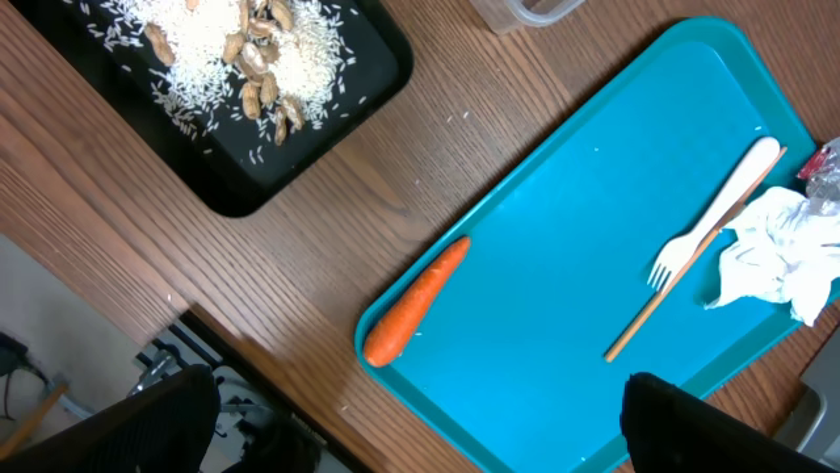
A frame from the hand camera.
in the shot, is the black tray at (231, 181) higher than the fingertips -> Yes.
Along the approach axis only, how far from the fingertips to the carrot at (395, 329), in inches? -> 8.6 inches.
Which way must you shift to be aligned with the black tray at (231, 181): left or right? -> The black tray at (231, 181)? left.
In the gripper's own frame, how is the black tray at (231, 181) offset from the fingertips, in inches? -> The gripper should go 6.0 inches to the left, 1.5 inches down and 10.1 inches forward.
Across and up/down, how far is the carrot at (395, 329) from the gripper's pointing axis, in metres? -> To line the gripper up with the carrot at (395, 329) in its own frame, it should move 0.022 metres to the left and 0.155 metres down.
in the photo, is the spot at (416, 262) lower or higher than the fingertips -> In the photo, the spot at (416, 262) appears higher than the fingertips.
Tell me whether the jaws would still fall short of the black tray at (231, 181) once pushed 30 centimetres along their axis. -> no
